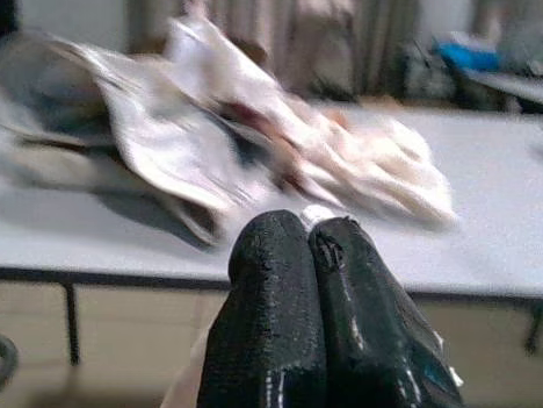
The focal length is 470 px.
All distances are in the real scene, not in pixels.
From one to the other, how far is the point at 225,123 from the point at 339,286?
387 millimetres

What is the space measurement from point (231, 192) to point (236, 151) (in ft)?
0.171

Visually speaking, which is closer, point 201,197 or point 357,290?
point 357,290

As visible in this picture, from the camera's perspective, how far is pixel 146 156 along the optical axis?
36.6 cm

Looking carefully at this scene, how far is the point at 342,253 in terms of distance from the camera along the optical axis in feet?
0.246

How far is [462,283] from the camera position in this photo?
13.87 inches

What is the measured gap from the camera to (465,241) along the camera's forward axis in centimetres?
41.6

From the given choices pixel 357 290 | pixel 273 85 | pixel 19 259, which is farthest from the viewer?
pixel 273 85

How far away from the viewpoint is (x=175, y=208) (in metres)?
0.368

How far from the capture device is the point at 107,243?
1.183 ft

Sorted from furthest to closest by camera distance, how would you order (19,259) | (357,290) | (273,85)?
(273,85) > (19,259) > (357,290)

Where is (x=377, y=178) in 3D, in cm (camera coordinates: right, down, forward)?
(10.0, -2.4, 44.6)

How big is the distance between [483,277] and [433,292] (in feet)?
0.162

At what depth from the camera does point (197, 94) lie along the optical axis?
44.6cm

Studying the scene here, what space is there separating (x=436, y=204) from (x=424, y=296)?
12.1 centimetres

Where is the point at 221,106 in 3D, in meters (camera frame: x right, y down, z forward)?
(-0.048, -0.093, 0.452)

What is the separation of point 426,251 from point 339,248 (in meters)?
0.340

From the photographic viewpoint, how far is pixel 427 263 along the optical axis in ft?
1.235

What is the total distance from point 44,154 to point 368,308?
1.470 ft

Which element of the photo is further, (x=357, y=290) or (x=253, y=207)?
(x=253, y=207)

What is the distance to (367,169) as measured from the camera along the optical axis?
45.6 cm

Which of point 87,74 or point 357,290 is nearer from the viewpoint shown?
point 357,290

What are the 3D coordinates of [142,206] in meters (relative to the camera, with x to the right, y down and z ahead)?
(-0.112, 0.002, 0.408)
